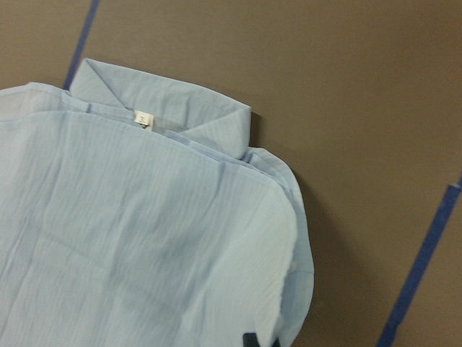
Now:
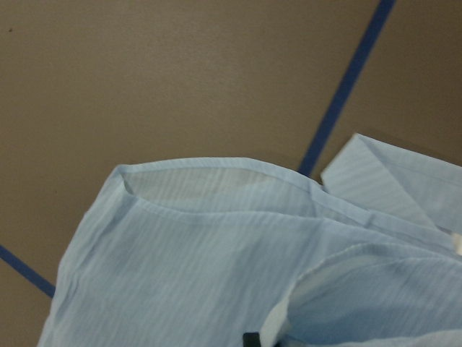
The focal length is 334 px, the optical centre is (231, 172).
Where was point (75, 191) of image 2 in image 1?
out of view
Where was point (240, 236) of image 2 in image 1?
[28, 131]
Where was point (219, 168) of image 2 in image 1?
[16, 90]
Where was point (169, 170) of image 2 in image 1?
out of view
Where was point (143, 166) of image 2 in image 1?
out of view
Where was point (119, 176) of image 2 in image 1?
out of view
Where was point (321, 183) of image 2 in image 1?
[71, 91]
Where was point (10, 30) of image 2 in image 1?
out of view
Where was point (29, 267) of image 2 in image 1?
out of view
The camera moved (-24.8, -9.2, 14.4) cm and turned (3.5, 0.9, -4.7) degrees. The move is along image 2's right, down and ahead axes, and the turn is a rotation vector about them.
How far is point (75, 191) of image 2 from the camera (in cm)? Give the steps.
Match in image 1: out of view, so can't triangulate
Depth by eye ≈ 29.6 cm
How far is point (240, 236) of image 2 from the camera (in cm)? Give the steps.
Match in image 1: (28, 131)
Lens distortion: small
Corrected for the turn = (28, 131) rotated by (-3.5, -0.9, 4.7) degrees = (25, 135)
Shift in x = 25 − 240 = -215 px
Pixels from centre = 25 − 231 = -206 px
Depth = (focal length × move right − pixels from centre × move ahead) / shift = (334 × (-24.8) − (-206) × 14.4) / (-215) = (-8283.2 − (-2966.4)) / (-215) = -5316.8 / (-215) = 24.7 cm
